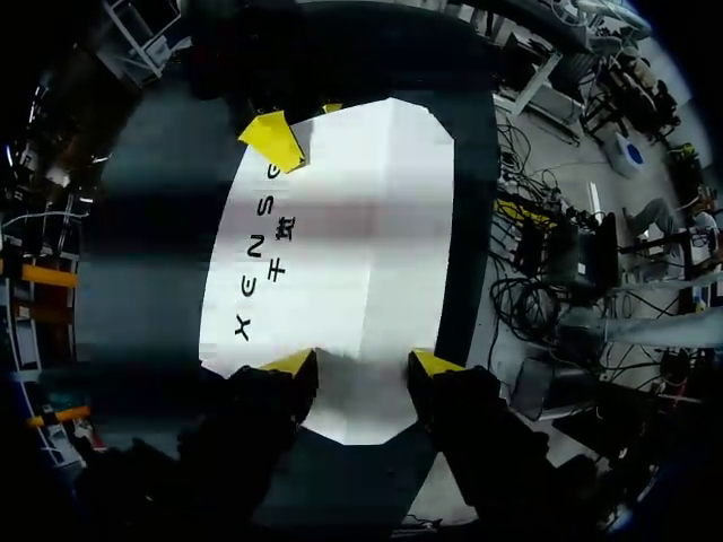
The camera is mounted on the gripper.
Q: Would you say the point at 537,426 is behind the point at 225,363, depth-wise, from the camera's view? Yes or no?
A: yes
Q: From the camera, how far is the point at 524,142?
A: 105.0 centimetres
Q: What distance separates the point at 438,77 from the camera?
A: 22.6 centimetres
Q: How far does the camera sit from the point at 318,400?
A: 11.4 centimetres
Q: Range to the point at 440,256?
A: 12.6 centimetres
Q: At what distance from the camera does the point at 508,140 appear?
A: 104.9 centimetres
